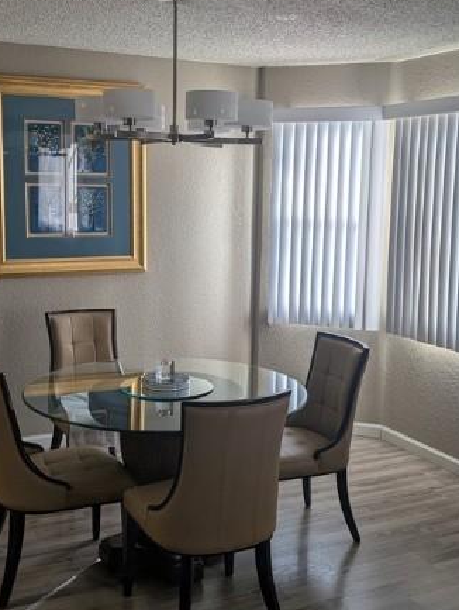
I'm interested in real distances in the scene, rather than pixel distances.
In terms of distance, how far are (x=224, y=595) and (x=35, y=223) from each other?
251 centimetres

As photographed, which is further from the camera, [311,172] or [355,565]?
[311,172]

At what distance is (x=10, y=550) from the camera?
3.03 meters

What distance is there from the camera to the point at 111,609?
3.05 metres

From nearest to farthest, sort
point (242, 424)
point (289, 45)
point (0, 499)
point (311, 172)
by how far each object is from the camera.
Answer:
point (242, 424) < point (0, 499) < point (289, 45) < point (311, 172)

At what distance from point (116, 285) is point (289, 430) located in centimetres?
169

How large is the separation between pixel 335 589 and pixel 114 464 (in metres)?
1.07

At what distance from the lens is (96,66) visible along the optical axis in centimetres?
469

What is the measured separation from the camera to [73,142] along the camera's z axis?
466 centimetres

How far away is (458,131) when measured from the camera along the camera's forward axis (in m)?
4.34

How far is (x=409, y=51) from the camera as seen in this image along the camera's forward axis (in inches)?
177

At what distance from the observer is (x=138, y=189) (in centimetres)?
489

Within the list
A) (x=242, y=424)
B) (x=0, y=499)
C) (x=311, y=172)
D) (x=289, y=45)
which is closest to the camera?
(x=242, y=424)

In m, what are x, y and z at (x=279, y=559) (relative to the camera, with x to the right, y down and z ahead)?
(0.22, 1.14, 3.47)

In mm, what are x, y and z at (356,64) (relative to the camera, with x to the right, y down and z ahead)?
(841, -1591, 4946)

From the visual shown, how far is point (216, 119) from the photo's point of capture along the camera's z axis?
2.94 meters

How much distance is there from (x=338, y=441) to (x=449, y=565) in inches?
28.3

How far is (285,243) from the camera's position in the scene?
206 inches

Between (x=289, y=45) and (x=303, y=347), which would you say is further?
(x=303, y=347)

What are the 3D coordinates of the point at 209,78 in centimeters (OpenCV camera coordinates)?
(-14, -152, 502)

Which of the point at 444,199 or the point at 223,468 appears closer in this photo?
the point at 223,468

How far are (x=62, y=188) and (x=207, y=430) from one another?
2594 millimetres

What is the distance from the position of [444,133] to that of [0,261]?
9.04 feet
